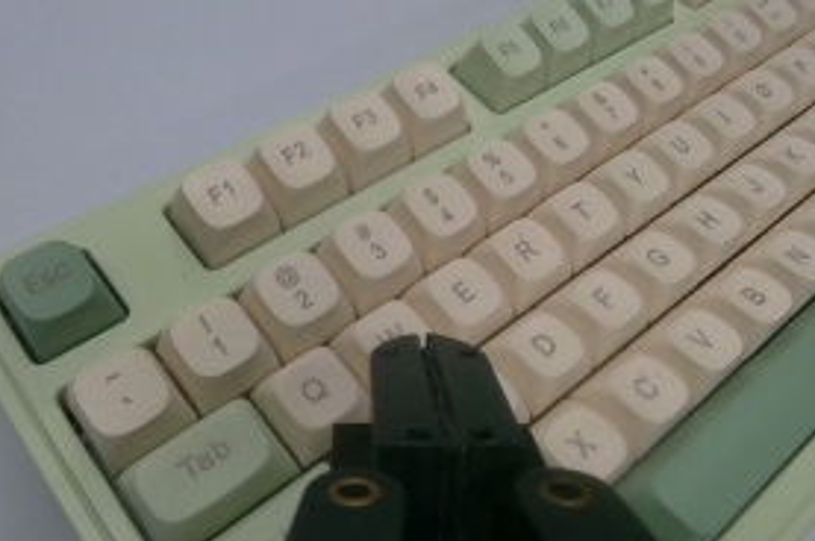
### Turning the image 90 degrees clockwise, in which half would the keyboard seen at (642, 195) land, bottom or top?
bottom

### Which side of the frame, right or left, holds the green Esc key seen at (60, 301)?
left

